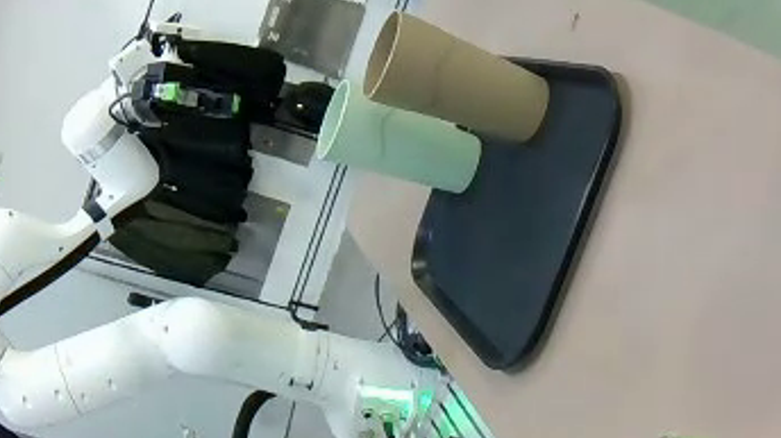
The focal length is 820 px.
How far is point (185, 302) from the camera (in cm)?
107.8
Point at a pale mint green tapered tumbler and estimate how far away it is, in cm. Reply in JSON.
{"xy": [366, 135], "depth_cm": 80.9}
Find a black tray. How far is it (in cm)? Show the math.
Pixel: (498, 243)
Edges: (460, 336), (567, 63)
Span in the image = √((567 - 460)² + (336 - 63)²) = 293 px
Real span ≈ 26.6 cm
Distance = focal length × real span / span in the image = 820 × 26.6 / 293 = 74.4 cm
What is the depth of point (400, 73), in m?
0.687
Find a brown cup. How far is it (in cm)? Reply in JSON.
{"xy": [427, 71], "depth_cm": 69.2}
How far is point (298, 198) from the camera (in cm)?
464.2
